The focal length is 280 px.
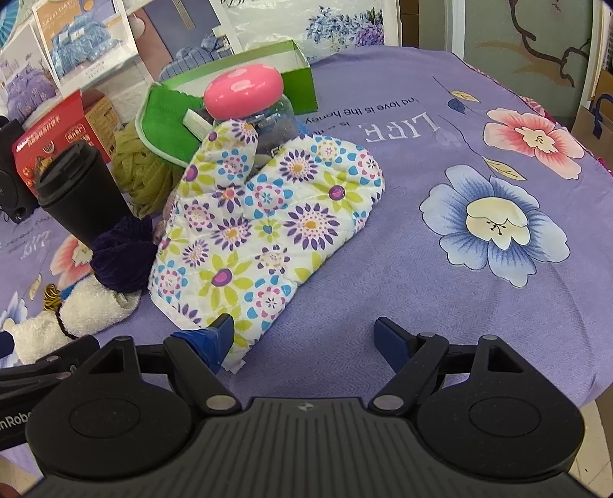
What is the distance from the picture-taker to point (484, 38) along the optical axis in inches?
18.08

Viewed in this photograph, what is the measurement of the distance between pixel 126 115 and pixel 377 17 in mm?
569

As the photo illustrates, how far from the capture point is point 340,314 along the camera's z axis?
0.609ft

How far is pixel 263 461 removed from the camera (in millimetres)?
40

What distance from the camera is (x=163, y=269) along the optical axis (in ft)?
0.657

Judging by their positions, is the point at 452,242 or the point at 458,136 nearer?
the point at 452,242

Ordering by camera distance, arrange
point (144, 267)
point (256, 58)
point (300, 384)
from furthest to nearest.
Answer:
point (256, 58) > point (144, 267) > point (300, 384)

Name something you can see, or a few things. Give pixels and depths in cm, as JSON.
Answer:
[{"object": "pink lid", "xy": [245, 95], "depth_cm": 18.2}, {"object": "flowered oven mitt", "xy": [264, 226], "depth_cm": 21.2}, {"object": "black lidded cup", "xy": [80, 191], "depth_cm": 19.8}, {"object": "dark purple yarn ball", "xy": [122, 256], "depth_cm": 20.0}, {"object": "white fluffy roll", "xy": [77, 310], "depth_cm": 19.0}, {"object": "green cloth", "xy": [168, 122], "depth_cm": 22.8}]

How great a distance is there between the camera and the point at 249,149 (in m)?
0.196

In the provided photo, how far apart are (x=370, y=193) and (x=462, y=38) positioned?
0.598m

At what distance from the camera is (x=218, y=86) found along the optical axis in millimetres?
185

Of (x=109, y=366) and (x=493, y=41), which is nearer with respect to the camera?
(x=109, y=366)

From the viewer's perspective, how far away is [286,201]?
21.6 cm

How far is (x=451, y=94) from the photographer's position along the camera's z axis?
1.189 feet

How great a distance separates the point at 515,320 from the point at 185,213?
256 millimetres

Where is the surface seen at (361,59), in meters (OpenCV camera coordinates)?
(0.105, -0.369, 0.459)

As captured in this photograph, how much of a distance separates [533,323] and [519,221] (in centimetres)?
9.7

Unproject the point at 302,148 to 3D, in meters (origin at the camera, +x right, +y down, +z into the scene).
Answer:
(-0.004, -0.078, 0.211)
